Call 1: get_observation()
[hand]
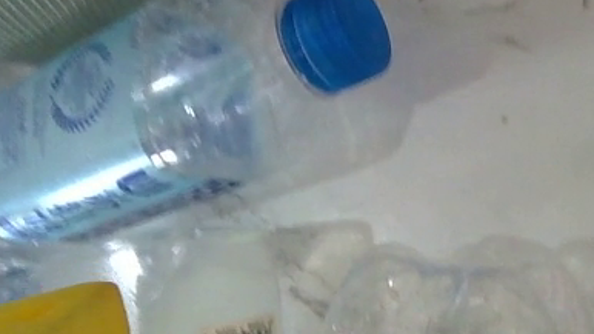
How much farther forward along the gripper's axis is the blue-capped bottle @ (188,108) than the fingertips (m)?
0.082

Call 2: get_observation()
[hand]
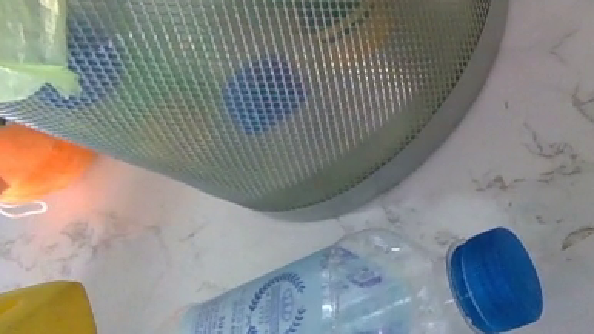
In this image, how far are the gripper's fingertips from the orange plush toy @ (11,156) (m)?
0.422

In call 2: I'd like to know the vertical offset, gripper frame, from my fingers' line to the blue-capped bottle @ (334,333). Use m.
0.087 down

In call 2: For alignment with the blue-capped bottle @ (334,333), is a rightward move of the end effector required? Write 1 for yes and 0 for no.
0

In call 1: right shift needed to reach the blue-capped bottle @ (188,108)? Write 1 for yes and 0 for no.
0

